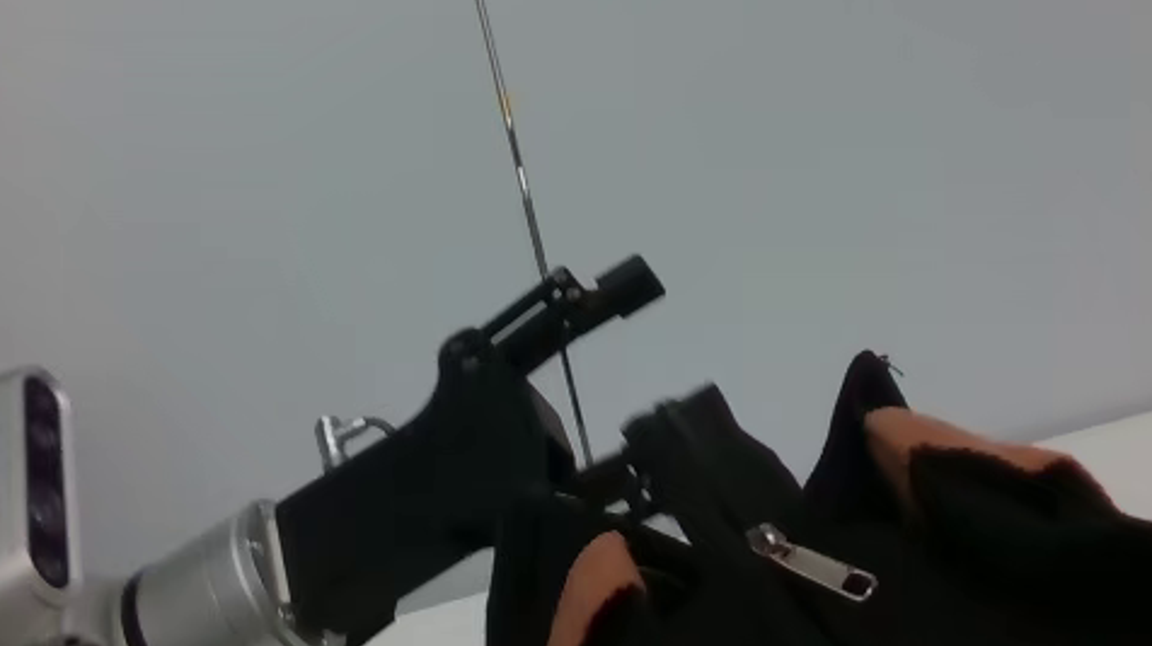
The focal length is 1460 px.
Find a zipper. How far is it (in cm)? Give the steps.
Pixel: (811, 562)
Opposite edges: (746, 533), (873, 594)
Span in the image = sqrt((873 - 746)^2 + (594 - 533)^2) = 141 px
Actual span: about 3.3 cm
Depth = focal length * actual span / span in the image = 1460 * 3.3 / 141 = 34.2 cm
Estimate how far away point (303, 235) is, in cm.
82.5
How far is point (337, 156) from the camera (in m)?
0.824
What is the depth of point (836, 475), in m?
0.377
